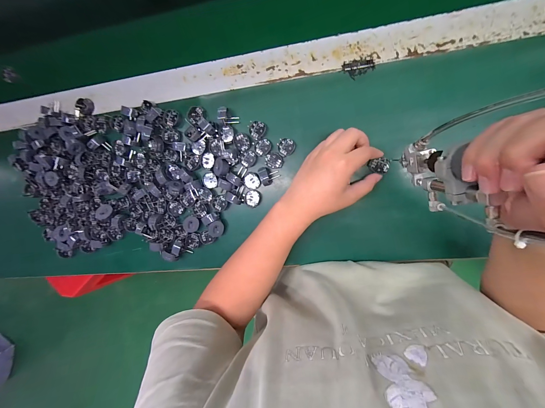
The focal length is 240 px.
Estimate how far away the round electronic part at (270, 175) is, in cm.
37.4
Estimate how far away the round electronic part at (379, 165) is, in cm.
34.9
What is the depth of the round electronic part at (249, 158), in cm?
37.9
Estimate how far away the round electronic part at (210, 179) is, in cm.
39.3
